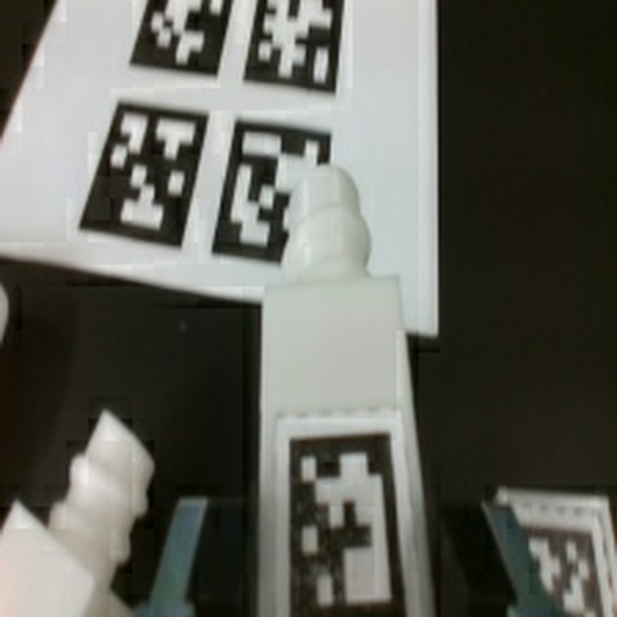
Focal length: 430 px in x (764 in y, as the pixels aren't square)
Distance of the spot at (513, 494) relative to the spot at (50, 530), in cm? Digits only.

13.5

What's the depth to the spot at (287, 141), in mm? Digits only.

209

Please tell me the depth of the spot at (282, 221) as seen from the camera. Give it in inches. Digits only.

7.6

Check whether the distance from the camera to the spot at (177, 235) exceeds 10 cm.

Yes

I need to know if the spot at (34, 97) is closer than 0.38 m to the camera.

Yes

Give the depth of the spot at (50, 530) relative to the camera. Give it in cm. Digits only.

12.8

